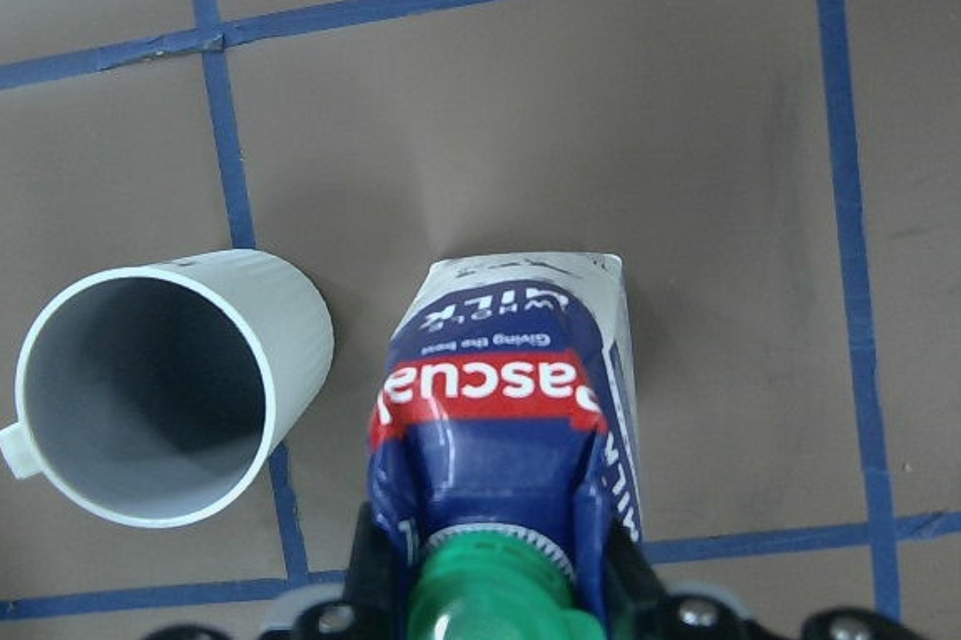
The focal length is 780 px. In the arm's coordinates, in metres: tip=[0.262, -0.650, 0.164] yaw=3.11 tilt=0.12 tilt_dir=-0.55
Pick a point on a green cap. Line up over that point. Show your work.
Green cap: at (490, 605)
Going straight down, the gripper lands at: (487, 549)
Error right in the image ≈ 0.002 m
Error up in the image ≈ 0.003 m
Image right, in the arm's axes = (cos(yaw), sin(yaw)) = (cos(3.11), sin(3.11)) = (-1.000, 0.032)
Image up, in the arm's axes = (-sin(yaw), cos(yaw)) = (-0.032, -1.000)
Move = error right × image right + error up × image up = 0.002 × (-1.000, 0.032) + 0.003 × (-0.032, -1.000) = (-0.002, -0.003) m
New position = tip + move = (0.262, -0.650) + (-0.002, -0.003) = (0.260, -0.653) m
Distance to move = √((-0.002)² + (-0.003)²) = 0.004 m
Lined up before the move (within 0.02 m)? 0.004 < 0.02, so yes
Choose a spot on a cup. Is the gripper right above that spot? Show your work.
Cup: at (164, 376)
Going straight down, the gripper lands at: (487, 549)
Error right in the image ≈ -0.139 m
Error up in the image ≈ 0.009 m
Image right, in the arm's axes = (cos(yaw), sin(yaw)) = (cos(3.11), sin(3.11)) = (-1.000, 0.032)
Image up, in the arm's axes = (-sin(yaw), cos(yaw)) = (-0.032, -1.000)
Move = error right × image right + error up × image up = -0.139 × (-1.000, 0.032) + 0.009 × (-0.032, -1.000) = (0.139, -0.013) m
New position = tip + move = (0.262, -0.650) + (0.139, -0.013) = (0.401, -0.663) m
Distance to move = √(0.139² + (-0.013)²) = 0.140 m
Lined up (within 0.02 m)? 0.140 ≥ 0.02, so no
